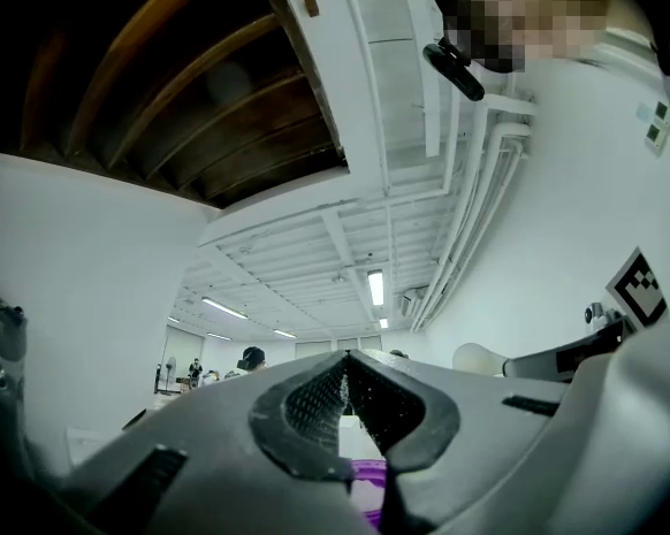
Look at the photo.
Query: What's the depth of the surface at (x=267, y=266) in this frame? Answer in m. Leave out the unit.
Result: 2.589
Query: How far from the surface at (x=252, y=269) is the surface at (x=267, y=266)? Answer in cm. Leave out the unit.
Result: 30.2
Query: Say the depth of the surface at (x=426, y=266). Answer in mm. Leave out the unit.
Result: 2664
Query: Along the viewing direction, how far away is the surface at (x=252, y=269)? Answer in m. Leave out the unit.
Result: 2.663
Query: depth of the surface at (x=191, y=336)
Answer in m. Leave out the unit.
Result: 4.385
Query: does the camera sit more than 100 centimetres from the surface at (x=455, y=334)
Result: yes
